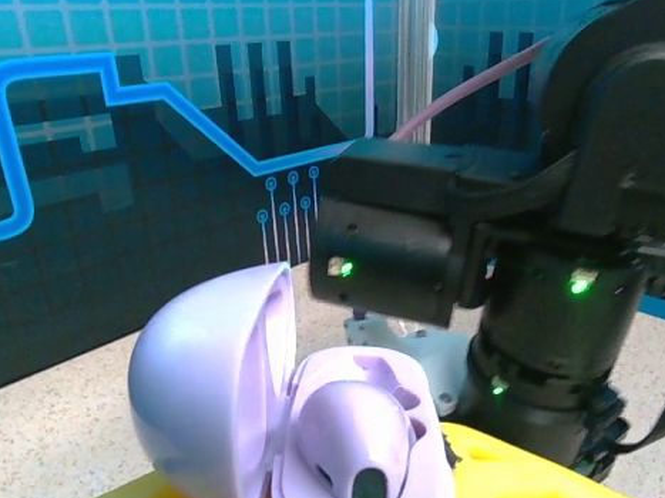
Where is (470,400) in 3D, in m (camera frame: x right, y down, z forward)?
(0.060, 0.065, 0.236)

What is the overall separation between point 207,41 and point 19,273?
0.306m

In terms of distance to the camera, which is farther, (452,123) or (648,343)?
(452,123)

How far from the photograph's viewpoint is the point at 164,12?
0.569m

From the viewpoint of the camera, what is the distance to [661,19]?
0.149 m

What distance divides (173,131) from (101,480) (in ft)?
1.164

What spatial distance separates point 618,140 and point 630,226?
0.027 m

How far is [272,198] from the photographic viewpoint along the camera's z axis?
725 millimetres

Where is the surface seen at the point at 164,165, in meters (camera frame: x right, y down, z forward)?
(-0.182, -0.090, 0.610)

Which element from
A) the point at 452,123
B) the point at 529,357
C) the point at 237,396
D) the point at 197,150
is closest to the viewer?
the point at 237,396

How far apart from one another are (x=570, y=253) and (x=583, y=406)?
0.222ft

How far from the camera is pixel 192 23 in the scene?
1.945ft

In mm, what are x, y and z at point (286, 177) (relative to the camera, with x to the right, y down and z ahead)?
(-59, -94, 732)

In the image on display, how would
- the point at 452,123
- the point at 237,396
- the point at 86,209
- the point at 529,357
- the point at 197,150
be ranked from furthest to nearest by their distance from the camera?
the point at 452,123
the point at 197,150
the point at 86,209
the point at 529,357
the point at 237,396

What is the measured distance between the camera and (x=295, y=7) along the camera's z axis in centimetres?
67.3

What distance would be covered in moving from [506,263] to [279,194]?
1.801ft

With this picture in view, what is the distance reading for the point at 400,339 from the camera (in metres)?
0.303

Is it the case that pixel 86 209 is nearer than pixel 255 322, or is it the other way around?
pixel 255 322

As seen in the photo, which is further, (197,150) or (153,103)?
(197,150)

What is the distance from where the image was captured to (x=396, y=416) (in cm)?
6.1

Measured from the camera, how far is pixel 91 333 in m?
0.596

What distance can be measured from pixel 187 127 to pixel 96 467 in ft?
1.167

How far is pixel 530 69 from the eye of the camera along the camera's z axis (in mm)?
711
